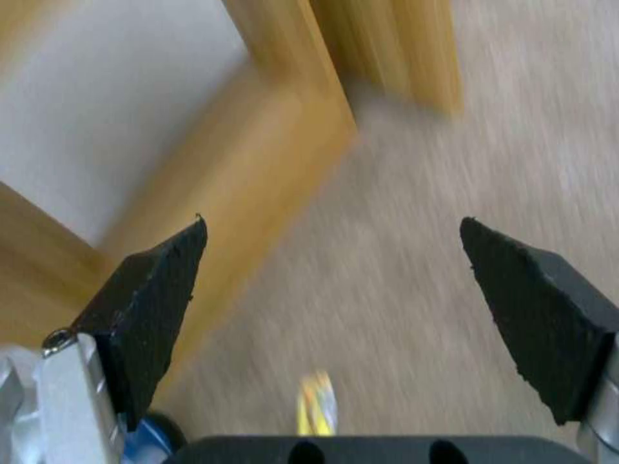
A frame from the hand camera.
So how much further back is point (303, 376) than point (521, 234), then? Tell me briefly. by 67 mm
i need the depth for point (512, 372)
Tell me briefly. About 296 mm from the camera.
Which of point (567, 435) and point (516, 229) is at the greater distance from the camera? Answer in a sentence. Point (516, 229), it's more distant.
